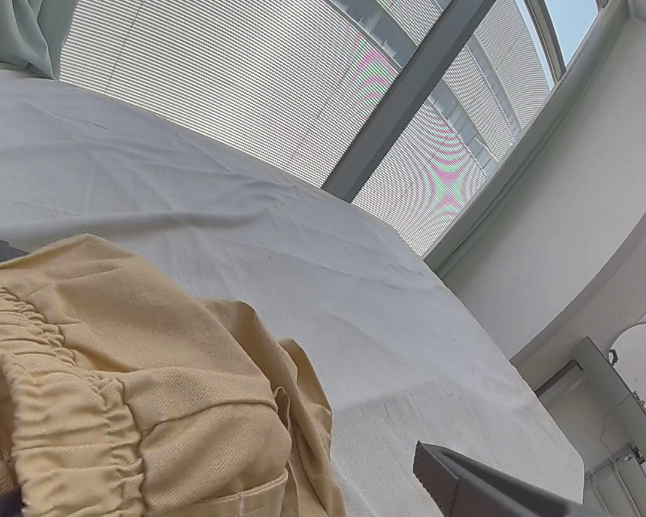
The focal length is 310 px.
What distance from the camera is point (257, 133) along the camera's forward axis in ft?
3.89

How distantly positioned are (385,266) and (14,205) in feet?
2.83

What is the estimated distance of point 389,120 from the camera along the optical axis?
1.40m

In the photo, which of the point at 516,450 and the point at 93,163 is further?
the point at 516,450

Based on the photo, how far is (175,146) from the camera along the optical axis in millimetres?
682

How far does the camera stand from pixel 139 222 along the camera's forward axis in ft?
1.10

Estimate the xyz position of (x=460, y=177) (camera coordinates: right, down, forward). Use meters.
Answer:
(0.838, -0.500, 1.851)

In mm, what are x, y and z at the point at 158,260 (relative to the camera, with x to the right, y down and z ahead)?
(-181, -1, 314)

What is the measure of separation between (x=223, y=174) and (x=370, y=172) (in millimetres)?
924

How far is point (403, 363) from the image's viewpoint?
495 millimetres

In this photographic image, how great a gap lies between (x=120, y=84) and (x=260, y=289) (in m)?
0.90

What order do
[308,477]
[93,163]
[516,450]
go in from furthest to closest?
[516,450] → [93,163] → [308,477]

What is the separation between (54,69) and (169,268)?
0.85 metres

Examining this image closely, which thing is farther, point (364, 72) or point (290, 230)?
point (364, 72)

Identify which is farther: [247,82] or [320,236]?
[247,82]

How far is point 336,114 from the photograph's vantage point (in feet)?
4.36

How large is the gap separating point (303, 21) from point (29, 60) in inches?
35.04

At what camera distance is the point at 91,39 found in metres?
0.66

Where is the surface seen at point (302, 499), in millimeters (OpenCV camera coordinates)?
(-7, 137, 147)

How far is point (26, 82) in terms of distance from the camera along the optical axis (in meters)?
0.48

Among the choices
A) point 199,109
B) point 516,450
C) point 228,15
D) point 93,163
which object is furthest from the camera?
point 199,109

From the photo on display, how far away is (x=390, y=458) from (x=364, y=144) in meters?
1.39

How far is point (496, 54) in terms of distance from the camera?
55.76 inches
